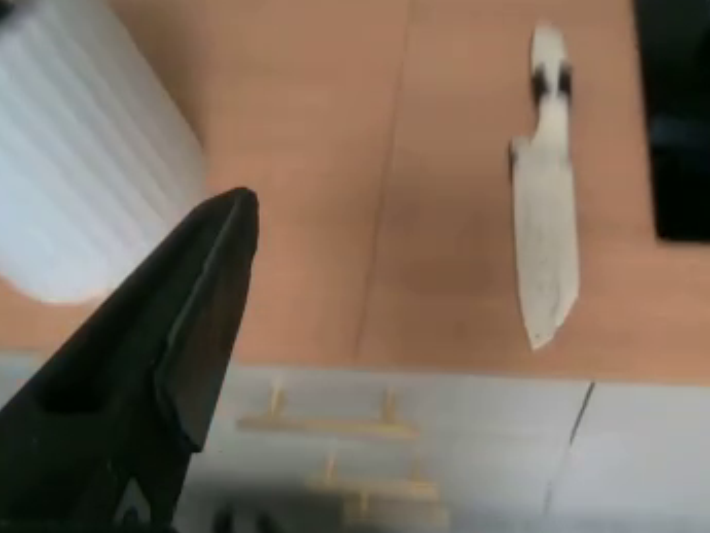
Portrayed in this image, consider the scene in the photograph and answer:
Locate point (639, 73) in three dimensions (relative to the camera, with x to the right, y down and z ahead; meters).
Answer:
(0.225, -0.155, 0.499)

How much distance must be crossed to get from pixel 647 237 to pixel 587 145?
0.284 feet

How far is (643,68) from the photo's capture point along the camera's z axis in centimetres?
49.9

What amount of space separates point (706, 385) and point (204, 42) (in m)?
0.477

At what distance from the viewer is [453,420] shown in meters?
0.576

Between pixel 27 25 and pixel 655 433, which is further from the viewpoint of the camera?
pixel 655 433

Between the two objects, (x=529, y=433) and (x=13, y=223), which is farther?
(x=529, y=433)

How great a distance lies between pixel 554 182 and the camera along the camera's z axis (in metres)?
0.452

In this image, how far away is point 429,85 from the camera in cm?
52.9

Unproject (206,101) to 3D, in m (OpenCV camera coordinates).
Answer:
(-0.116, -0.132, 0.553)

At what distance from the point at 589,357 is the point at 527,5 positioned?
1.061 ft

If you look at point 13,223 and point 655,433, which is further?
point 655,433

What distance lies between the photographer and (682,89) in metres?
0.484

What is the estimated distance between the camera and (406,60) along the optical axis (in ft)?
1.790

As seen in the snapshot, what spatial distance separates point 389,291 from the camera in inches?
17.67

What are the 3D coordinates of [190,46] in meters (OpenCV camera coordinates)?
(-0.137, -0.187, 0.586)

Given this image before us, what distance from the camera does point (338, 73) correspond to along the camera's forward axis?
0.549 m

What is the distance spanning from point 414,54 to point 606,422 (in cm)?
34.5

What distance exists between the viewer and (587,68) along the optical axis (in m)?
0.510

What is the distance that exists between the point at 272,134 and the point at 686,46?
0.340 m

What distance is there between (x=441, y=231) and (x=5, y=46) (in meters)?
0.267
